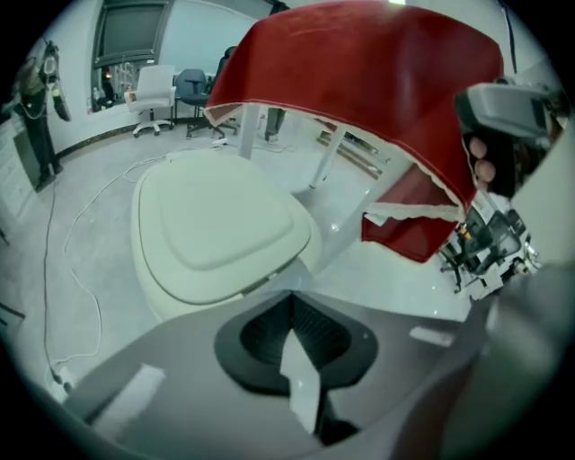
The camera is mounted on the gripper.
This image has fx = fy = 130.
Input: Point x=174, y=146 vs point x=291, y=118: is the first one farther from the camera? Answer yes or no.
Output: no
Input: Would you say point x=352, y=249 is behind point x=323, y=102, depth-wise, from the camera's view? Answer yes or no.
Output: yes
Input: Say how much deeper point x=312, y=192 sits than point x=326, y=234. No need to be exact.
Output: around 266 mm
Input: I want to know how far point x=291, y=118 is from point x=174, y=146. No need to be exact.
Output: around 2252 mm
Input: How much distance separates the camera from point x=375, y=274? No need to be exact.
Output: around 678 mm
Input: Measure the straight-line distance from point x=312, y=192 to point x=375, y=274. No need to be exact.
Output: around 747 mm
